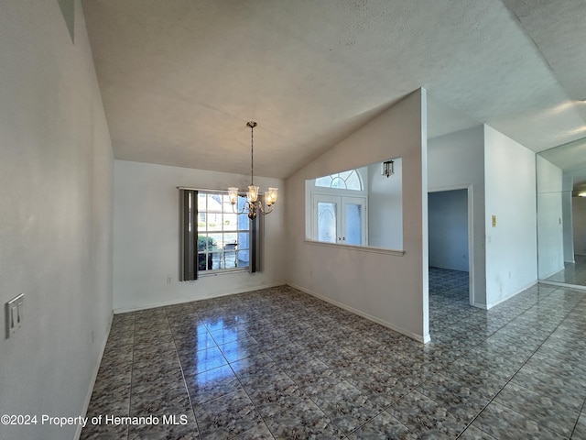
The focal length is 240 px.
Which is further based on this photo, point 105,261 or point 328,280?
point 328,280

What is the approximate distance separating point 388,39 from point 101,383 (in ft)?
13.4

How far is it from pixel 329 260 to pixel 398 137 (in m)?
2.34

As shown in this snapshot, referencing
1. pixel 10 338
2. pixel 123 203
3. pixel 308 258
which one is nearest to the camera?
pixel 10 338

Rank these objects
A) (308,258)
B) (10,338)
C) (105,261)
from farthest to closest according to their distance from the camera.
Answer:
(308,258), (105,261), (10,338)

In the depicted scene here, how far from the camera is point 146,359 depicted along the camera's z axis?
101 inches

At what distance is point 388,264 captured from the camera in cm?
329

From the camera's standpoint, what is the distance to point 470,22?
2027mm

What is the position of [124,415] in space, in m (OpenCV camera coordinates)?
(-1.29, 1.50, 1.84)

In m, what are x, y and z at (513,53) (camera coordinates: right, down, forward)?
(2.21, -1.67, 2.41)

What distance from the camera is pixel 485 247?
3908mm

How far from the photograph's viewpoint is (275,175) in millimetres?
5285

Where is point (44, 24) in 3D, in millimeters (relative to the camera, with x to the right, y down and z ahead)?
(-1108, -871, 1067)

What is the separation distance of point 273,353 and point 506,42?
3908mm

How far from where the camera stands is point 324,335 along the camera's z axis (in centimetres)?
311

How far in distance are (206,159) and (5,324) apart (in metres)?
3.78

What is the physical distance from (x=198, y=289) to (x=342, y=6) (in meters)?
4.55

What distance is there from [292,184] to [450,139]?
3.09 meters

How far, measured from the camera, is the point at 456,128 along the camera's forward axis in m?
4.09

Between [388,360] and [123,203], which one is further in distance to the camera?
[123,203]

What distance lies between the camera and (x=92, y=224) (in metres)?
2.20

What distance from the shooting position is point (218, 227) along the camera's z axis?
482cm

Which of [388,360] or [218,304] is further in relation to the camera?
[218,304]
